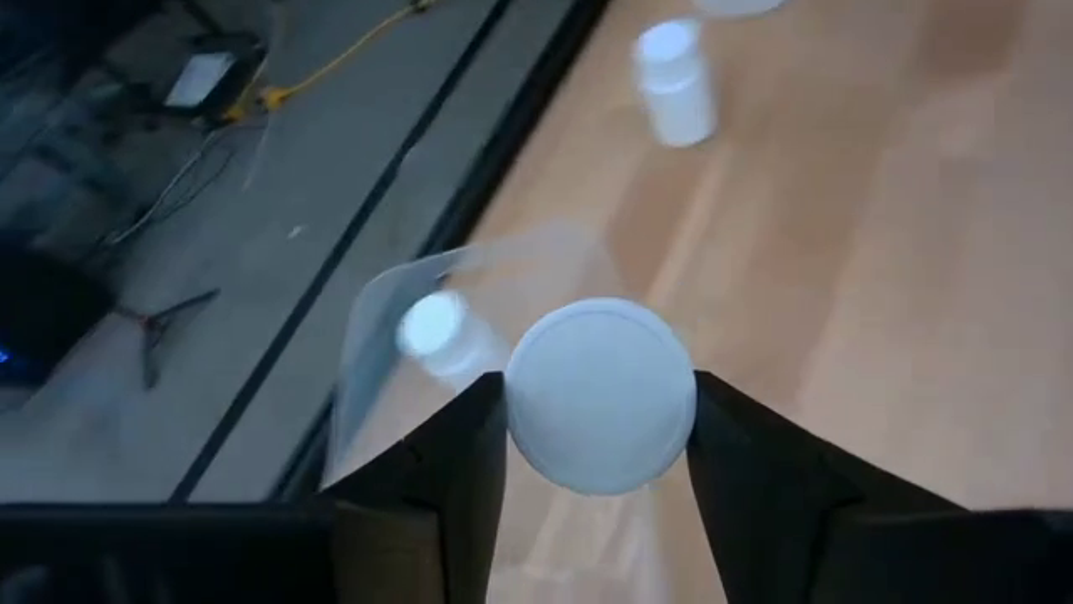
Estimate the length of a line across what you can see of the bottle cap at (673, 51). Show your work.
Actual size ≈ 3.7 cm
Endpoints: (634, 56), (699, 49)
Apparent size = √((699 - 634)² + (56 - 49)²) = 65 px
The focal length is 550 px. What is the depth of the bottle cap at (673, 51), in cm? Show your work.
Depth = focal length · actual size / apparent size = 550 · 3.7 / 65 = 31.3 cm
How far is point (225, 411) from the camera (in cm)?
156.4
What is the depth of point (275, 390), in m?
1.530
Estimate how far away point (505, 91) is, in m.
1.781
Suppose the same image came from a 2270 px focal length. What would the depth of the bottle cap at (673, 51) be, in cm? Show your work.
Depth = focal length · actual size / apparent size = 2270 · 3.7 / 65 = 129.2 cm
